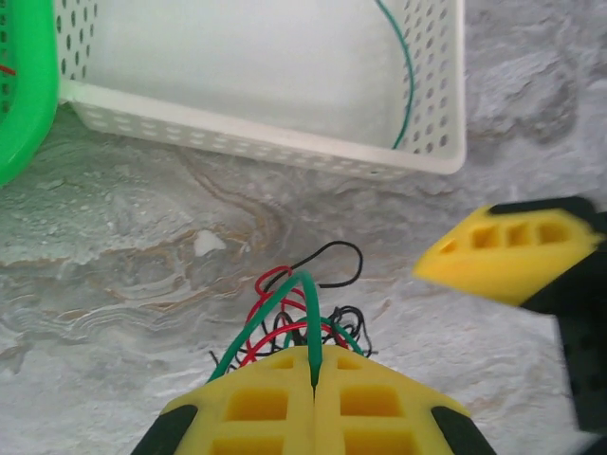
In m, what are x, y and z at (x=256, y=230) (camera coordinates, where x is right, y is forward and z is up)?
(-0.039, 0.279, -0.002)

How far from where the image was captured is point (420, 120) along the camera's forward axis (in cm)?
29.1

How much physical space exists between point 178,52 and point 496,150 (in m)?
0.31

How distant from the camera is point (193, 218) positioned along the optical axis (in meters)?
0.27

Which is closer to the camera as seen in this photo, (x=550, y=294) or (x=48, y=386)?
(x=550, y=294)

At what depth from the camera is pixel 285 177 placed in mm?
293

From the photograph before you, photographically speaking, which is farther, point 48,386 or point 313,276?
point 313,276

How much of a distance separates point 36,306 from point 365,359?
0.758 ft

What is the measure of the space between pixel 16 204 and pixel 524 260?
0.28m

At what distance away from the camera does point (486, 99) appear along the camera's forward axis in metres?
0.38

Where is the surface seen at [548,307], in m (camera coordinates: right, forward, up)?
(0.112, 0.172, -0.037)

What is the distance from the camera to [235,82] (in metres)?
0.29

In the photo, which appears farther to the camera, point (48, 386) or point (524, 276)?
point (48, 386)

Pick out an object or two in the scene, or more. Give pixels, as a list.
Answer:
- green cable (312, 313)
- green wire (409, 70)

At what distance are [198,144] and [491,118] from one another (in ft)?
0.96

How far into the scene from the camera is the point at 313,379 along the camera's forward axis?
0.07 meters

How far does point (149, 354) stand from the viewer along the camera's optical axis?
24.3cm

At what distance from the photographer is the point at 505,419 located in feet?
1.08
